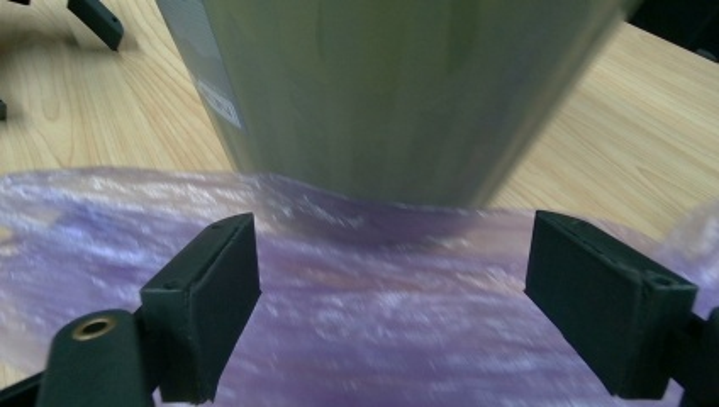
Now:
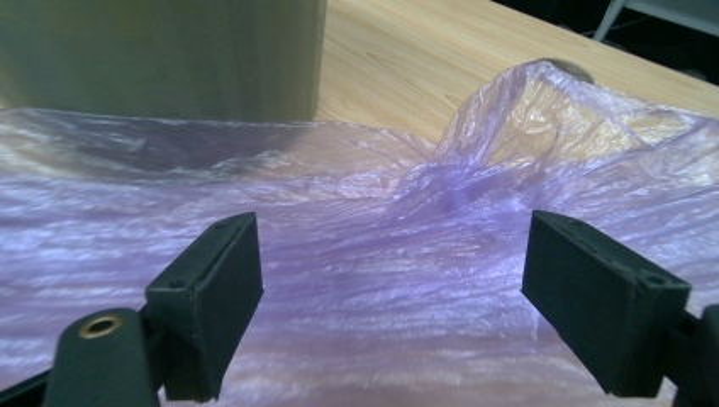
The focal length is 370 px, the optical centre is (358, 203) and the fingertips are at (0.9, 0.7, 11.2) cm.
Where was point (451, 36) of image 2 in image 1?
[636, 90]
